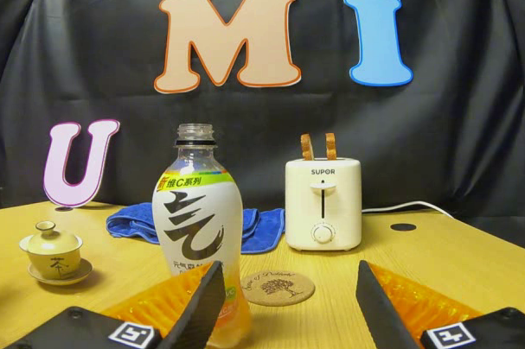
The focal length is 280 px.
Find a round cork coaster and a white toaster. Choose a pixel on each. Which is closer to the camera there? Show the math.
Round cork coaster: at (278, 288), depth: about 31.8 cm
White toaster: at (320, 180), depth: about 46.7 cm
Comparison: 31.8 < 46.7
Closer: round cork coaster
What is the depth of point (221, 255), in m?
0.171
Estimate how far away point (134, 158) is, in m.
0.724
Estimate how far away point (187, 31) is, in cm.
71.5
